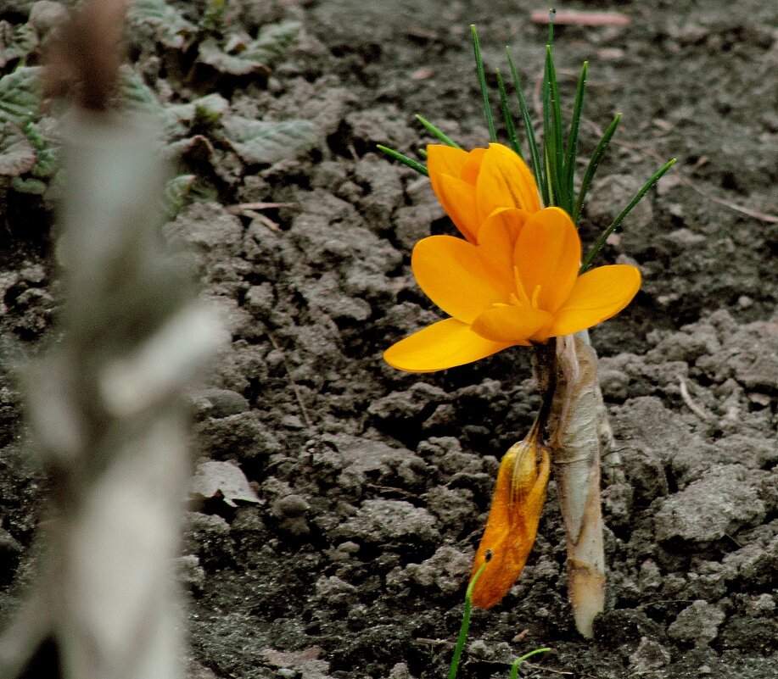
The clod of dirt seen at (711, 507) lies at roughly 31.4 cm from the camera.
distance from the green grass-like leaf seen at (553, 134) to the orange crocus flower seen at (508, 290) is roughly 3.1 cm
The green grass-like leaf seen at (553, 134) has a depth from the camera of 28.3 cm.
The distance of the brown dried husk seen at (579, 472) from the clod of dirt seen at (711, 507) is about 4.5 cm.
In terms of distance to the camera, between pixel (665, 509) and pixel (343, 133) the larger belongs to pixel (343, 133).
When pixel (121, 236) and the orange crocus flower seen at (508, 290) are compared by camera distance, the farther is the orange crocus flower seen at (508, 290).
